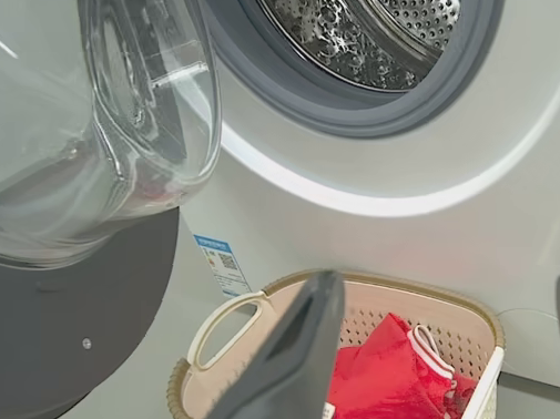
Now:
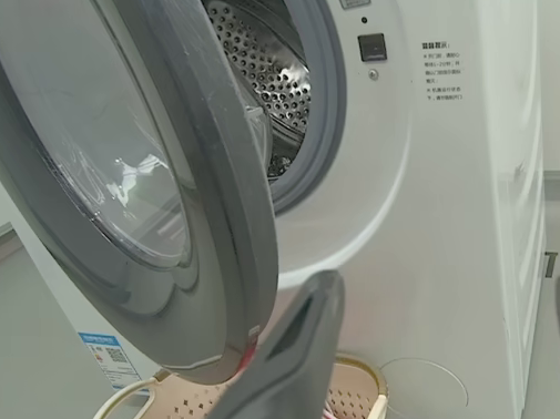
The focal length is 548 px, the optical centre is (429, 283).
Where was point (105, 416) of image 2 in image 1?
[214, 324]
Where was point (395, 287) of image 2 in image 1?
[530, 228]
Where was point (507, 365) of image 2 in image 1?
out of view
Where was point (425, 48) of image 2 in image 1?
out of view
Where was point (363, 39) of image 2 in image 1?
out of view
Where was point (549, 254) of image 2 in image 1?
out of view
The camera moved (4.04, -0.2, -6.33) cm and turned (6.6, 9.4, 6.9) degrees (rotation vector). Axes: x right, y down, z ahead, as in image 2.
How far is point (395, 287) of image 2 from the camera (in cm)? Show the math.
Match in image 1: (530, 228)
Lens distortion: small
Without the rotation = (530, 228) rotated by (-6.6, -9.4, -6.9) degrees = (435, 286)
Shift in x = 435 - 395 = 40 px
Pixels from centre = 435 - 429 = 6 px
Depth = (focal length * move right - pixels from centre * move ahead) / shift = (548 * 4.04 - 6 * (-6.33)) / 40 = (2213.92 - (-37.98)) / 40 = 2251.9 / 40 = 56.3 cm
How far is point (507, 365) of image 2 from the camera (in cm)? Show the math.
Match in image 1: out of view, so can't triangulate
Estimated depth ~ 59.6 cm
